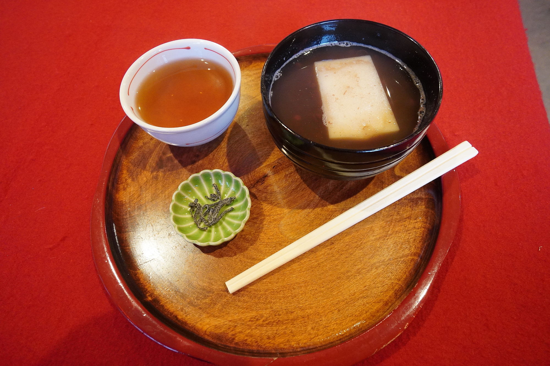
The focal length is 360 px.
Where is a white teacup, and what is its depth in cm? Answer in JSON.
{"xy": [174, 55], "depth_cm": 28.8}
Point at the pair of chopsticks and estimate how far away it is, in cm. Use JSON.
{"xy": [357, 213], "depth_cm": 25.4}
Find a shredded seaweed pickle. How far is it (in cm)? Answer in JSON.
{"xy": [210, 209], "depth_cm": 27.0}
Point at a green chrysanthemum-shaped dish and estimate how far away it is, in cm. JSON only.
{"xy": [199, 193], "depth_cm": 28.0}
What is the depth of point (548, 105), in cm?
35.9
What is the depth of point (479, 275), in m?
0.284
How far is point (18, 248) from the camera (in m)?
0.303
